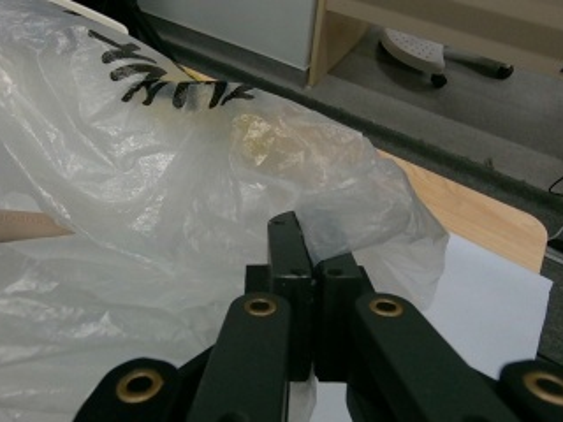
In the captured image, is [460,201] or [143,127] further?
[460,201]

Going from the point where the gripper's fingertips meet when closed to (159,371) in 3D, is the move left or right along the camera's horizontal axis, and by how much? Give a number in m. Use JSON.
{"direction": "left", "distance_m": 0.022}

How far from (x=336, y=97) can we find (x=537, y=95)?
87.3 cm

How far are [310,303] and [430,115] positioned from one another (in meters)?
1.637

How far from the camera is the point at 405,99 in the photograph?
63.62 inches

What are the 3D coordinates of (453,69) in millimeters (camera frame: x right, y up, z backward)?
(785, 651, -1785)

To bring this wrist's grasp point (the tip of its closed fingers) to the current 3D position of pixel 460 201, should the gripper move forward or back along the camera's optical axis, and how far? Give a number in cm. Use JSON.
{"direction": "forward", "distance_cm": 33.5}

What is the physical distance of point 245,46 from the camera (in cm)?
166.7

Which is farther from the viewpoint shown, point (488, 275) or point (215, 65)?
point (215, 65)

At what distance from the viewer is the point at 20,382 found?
0.709ft

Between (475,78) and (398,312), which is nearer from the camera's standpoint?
(398,312)

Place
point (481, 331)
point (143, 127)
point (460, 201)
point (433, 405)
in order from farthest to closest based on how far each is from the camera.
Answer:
point (460, 201) > point (481, 331) > point (143, 127) > point (433, 405)

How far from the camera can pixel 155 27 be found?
1.838 meters

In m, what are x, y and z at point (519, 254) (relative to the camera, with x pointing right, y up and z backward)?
(0.247, -0.045, -0.407)

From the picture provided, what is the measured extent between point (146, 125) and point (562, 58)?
1.352m

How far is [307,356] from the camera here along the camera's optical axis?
80 millimetres

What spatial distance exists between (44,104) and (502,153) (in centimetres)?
155.4

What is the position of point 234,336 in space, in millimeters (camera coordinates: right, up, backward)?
(-8, -20, -61)

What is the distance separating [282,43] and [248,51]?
0.181 meters

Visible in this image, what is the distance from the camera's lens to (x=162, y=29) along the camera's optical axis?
71.79 inches

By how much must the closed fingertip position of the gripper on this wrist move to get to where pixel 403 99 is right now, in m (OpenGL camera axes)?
(0.504, 0.472, -1.503)

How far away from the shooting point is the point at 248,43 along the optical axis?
1.643 metres

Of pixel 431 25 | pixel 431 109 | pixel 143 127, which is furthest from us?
pixel 431 109

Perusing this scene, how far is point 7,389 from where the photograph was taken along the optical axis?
21.4cm

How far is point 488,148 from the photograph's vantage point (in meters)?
1.443

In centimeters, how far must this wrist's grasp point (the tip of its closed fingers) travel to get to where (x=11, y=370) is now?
21.5

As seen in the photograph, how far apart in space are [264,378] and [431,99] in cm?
176.3
